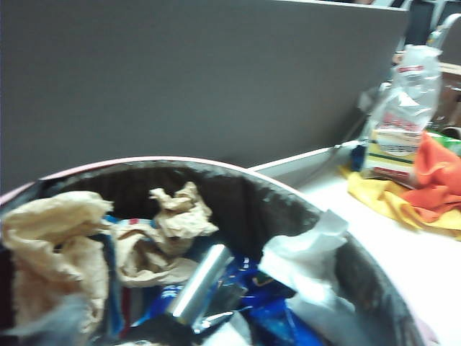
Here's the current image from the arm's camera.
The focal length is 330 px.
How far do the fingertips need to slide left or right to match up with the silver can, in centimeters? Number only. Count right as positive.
-0.9
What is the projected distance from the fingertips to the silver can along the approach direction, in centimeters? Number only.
5.8
